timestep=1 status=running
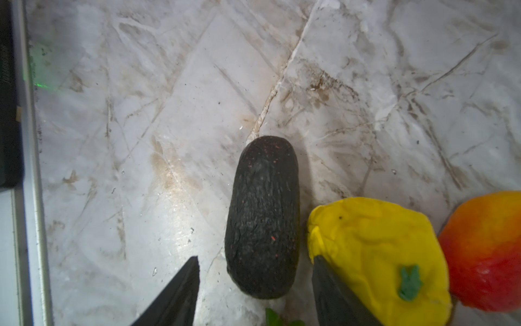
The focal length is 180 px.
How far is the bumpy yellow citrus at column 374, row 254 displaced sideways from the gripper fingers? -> Right: 5.4 cm
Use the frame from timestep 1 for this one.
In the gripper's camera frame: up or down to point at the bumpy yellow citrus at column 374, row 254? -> Up
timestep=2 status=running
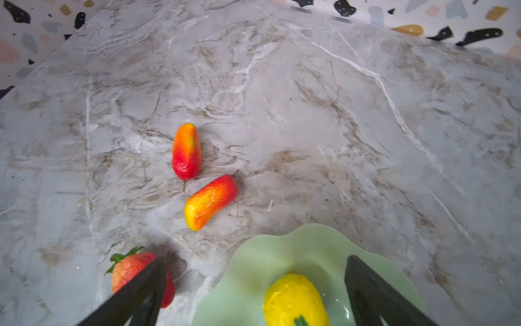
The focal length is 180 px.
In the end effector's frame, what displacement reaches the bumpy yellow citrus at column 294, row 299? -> Right: 3.6 cm; down: 9.4 cm; forward: 3.4 cm
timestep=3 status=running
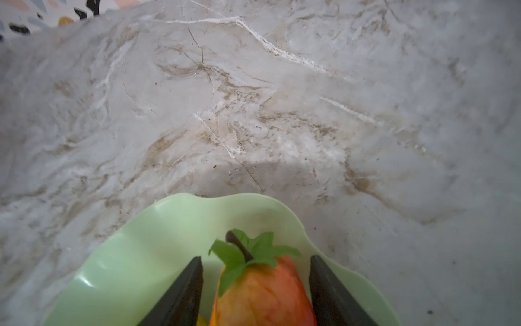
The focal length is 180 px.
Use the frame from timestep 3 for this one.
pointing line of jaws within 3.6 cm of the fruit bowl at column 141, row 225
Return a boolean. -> False
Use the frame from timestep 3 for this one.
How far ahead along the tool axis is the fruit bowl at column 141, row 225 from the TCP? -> Around 3.7 cm
